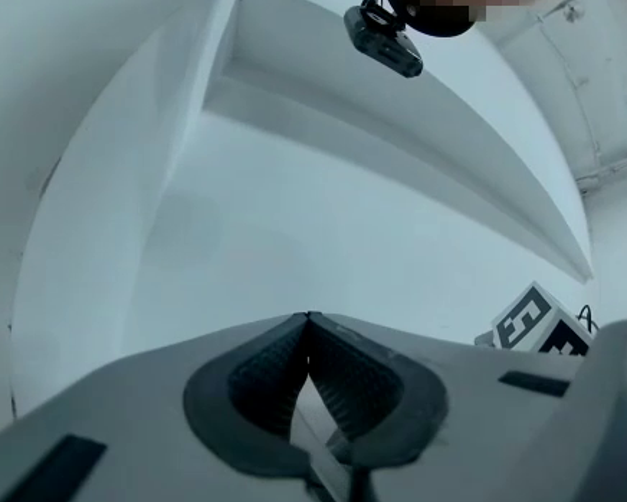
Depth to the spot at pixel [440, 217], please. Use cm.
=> Approx. 48.8 cm.
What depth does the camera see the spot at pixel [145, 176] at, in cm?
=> Approx. 19.0 cm.
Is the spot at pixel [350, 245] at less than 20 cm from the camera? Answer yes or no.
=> No.
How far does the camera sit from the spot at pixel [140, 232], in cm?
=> Approx. 22.0 cm.
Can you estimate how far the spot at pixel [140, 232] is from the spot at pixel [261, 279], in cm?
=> Approx. 17.2 cm.
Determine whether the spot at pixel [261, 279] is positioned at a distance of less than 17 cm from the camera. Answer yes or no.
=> No.
